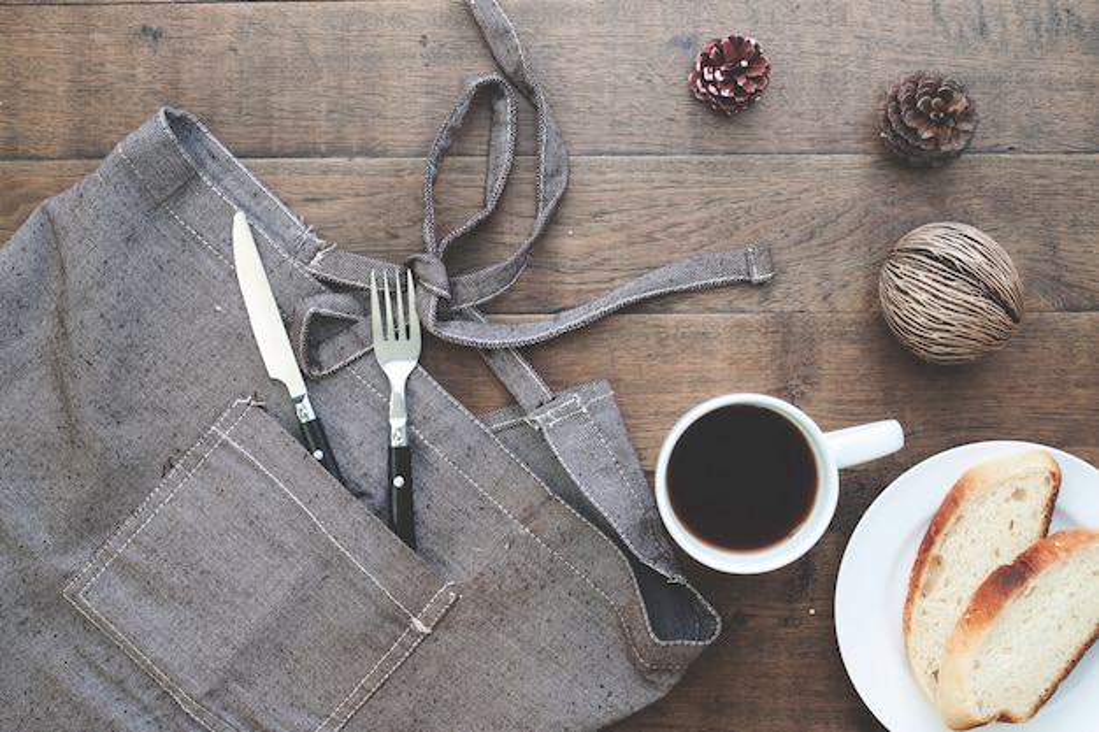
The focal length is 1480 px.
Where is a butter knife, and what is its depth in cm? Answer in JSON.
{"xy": [276, 341], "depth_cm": 74.3}
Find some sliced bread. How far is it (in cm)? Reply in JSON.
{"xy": [973, 548], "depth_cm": 73.8}
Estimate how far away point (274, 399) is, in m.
0.750
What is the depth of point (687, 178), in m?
0.771
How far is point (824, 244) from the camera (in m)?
0.771
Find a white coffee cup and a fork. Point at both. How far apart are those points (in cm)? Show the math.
White coffee cup: pixel (752, 478), depth: about 72.0 cm
Fork: pixel (395, 371), depth: about 74.8 cm
Gap in the image plane: about 18.3 cm
Depth gap = 74.8 - 72.0 = 2.8 cm
Straight-line distance = sqrt(gap in the image plane^2 + depth gap^2) = sqrt(18.3^2 + 2.8^2) = 18.5 cm
